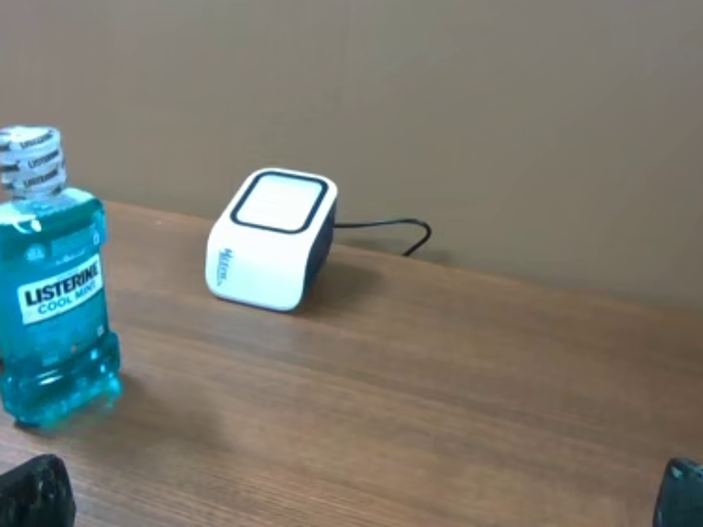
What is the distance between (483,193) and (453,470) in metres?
0.332

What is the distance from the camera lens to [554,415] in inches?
16.64

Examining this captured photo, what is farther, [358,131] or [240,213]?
[358,131]

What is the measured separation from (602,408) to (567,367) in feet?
0.169

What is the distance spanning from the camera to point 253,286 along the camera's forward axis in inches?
20.35

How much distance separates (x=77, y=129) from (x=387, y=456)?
22.47 inches

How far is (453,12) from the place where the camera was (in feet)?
1.854

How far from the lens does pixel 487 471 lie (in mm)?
367

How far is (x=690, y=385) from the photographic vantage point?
472 mm

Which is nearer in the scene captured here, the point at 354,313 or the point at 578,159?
the point at 354,313

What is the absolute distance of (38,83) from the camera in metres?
0.717

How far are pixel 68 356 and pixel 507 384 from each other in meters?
0.303

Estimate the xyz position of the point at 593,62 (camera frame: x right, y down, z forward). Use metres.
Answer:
(0.222, -0.184, 0.548)

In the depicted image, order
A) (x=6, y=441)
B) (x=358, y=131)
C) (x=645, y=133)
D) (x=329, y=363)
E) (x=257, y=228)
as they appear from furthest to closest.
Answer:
(x=358, y=131)
(x=645, y=133)
(x=257, y=228)
(x=329, y=363)
(x=6, y=441)

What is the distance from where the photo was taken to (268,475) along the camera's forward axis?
0.349 meters

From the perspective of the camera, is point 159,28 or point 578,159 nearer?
point 578,159

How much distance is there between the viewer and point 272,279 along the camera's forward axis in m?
0.510

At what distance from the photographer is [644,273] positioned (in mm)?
609

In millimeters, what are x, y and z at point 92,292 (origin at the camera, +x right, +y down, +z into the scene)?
(-158, 18, 373)

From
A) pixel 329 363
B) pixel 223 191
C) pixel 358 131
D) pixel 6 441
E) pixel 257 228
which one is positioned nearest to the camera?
pixel 6 441

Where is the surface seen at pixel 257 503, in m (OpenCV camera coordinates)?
(-0.051, 0.131, 0.330)

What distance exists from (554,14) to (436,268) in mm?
265

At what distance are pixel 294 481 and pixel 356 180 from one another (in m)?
0.377
